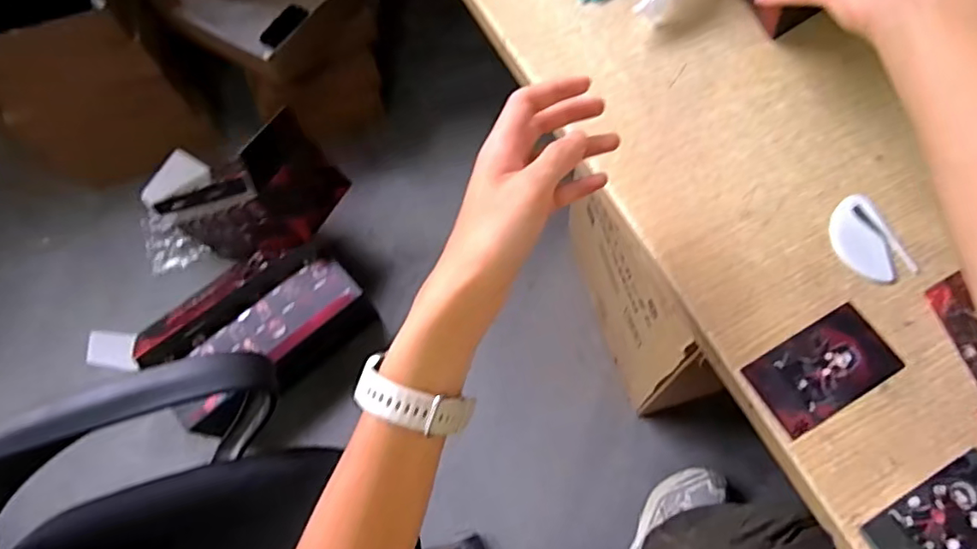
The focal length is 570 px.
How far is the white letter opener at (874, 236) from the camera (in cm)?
45.0
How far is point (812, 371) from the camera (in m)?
0.410
